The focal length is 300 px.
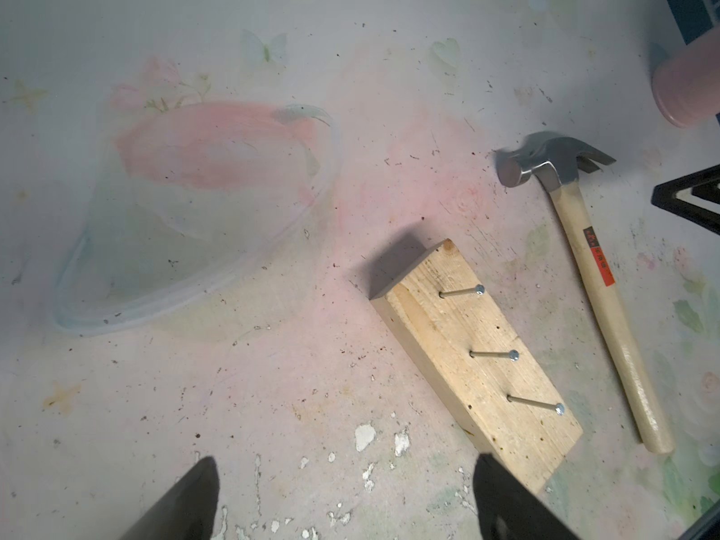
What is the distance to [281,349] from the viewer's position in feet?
0.814

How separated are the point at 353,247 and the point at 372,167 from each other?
7.9 cm

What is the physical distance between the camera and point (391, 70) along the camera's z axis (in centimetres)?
32.8

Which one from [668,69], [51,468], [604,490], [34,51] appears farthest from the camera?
[668,69]

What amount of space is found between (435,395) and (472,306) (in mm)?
85

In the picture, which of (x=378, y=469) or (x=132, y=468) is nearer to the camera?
(x=132, y=468)

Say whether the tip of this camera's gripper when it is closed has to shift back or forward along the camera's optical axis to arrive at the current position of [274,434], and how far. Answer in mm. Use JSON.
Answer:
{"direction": "forward", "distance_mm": 144}

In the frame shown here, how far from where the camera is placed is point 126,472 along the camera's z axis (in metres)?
0.204

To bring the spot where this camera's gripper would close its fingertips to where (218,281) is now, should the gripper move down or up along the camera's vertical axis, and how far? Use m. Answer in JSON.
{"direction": "up", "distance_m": 0.046}

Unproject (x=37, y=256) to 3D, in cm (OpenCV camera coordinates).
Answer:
(-23.9, -1.0, 21.3)

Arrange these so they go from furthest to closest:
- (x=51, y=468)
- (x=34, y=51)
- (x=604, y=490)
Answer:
(x=604, y=490), (x=34, y=51), (x=51, y=468)

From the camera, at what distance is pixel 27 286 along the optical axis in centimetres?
20.8

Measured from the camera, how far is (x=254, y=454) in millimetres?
229

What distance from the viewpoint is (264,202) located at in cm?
26.6

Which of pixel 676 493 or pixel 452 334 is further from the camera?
pixel 676 493

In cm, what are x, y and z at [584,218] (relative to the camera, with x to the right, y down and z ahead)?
(24.3, -5.1, 34.5)

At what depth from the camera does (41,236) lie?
21.6cm

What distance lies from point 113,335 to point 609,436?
1.582 feet

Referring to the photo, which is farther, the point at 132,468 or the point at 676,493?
the point at 676,493

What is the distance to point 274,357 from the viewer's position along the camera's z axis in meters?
0.246

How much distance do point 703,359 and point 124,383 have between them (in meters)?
0.621

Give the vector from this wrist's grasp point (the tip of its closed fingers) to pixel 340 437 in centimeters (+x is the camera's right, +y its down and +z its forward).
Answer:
(-1.2, 7.7, 15.7)

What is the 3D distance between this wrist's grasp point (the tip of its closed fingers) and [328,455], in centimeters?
17.8

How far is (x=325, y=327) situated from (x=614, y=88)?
47.1 centimetres

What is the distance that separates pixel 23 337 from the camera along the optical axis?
0.202 meters

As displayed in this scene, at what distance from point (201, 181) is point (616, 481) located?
496 mm

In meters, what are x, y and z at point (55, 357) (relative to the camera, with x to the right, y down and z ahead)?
(-0.221, 0.059, 0.205)
